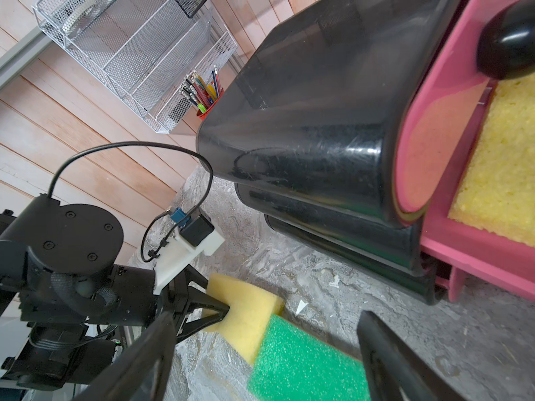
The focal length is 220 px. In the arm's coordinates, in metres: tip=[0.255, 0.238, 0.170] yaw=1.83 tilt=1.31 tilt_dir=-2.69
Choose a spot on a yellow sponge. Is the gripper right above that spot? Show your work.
Yellow sponge: pixel (253, 304)
Spot straight below the gripper: (383, 381)
Offset right in the image ≈ -0.121 m
Offset up in the image ≈ 0.077 m
Image right, in the arm's axes = (cos(yaw), sin(yaw)) = (cos(1.83), sin(1.83)) = (-0.256, 0.967)
Image up, in the arm's axes = (-sin(yaw), cos(yaw)) = (-0.967, -0.256)
Move = offset right × image right + offset up × image up = -0.121 × (-0.256, 0.967) + 0.077 × (-0.967, -0.256) = (-0.043, -0.137) m
New position = tip + move = (0.255, 0.238) + (-0.043, -0.137) = (0.212, 0.101) m
Length of the move = √((-0.043)² + (-0.137)²) = 0.144 m
Lined up (within 0.02 m)? 0.144 ≥ 0.02, so no
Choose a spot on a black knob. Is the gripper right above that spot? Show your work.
Black knob: pixel (528, 32)
Spot straight below the gripper: (383, 381)
Offset right in the image ≈ 0.138 m
Offset up in the image ≈ 0.083 m
Image right, in the arm's axes = (cos(yaw), sin(yaw)) = (cos(1.83), sin(1.83)) = (-0.256, 0.967)
Image up, in the arm's axes = (-sin(yaw), cos(yaw)) = (-0.967, -0.256)
Move = offset right × image right + offset up × image up = 0.138 × (-0.256, 0.967) + 0.083 × (-0.967, -0.256) = (-0.116, 0.112) m
New position = tip + move = (0.255, 0.238) + (-0.116, 0.112) = (0.139, 0.350) m
Length of the move = √((-0.116)² + 0.112²) = 0.161 m
Lined up (within 0.02 m)? 0.161 ≥ 0.02, so no
